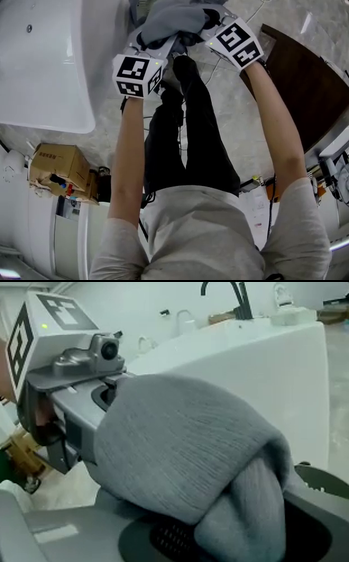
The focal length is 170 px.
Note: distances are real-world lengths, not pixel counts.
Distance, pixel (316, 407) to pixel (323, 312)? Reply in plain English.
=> I'd say 3469 millimeters.
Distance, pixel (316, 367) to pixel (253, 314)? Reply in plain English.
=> I'd say 3408 millimeters.
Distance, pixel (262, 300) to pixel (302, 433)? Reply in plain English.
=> I'd say 3509 millimeters.
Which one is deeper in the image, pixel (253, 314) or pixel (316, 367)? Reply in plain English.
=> Pixel (253, 314) is deeper.
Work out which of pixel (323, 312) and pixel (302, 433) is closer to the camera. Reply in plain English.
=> I'd say pixel (302, 433).
